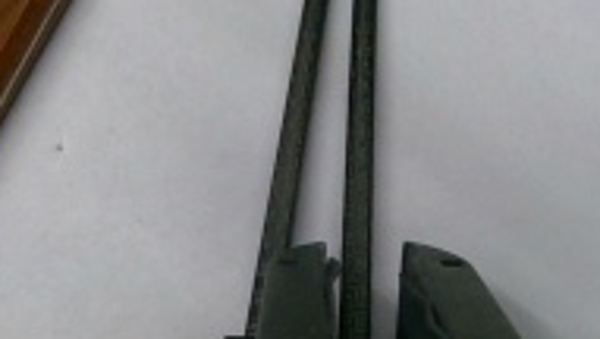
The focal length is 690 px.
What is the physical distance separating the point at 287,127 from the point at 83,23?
0.047 meters

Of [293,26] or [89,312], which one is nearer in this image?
[89,312]

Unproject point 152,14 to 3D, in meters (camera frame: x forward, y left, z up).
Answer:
(0.140, 0.029, 0.030)

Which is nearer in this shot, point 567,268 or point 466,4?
point 567,268

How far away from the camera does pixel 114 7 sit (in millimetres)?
140

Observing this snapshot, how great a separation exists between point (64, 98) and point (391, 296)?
0.245ft

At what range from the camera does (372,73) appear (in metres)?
0.134

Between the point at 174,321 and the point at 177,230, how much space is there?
1.6cm

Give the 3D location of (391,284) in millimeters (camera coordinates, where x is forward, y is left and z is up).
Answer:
(103, -14, -18)

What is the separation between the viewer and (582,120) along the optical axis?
0.426ft

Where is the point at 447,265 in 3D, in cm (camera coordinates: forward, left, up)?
(8.9, -1.9, -1.3)

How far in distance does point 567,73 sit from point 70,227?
0.319 feet

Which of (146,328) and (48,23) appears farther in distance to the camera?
(48,23)

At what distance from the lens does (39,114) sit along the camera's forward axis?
13.0cm

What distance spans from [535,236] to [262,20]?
67 mm

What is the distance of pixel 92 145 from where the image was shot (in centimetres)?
12.7

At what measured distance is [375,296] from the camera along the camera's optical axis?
0.316ft

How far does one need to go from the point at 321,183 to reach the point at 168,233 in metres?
0.029

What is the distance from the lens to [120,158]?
12.6cm

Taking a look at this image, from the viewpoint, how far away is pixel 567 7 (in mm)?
140

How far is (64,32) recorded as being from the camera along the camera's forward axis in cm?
13.8
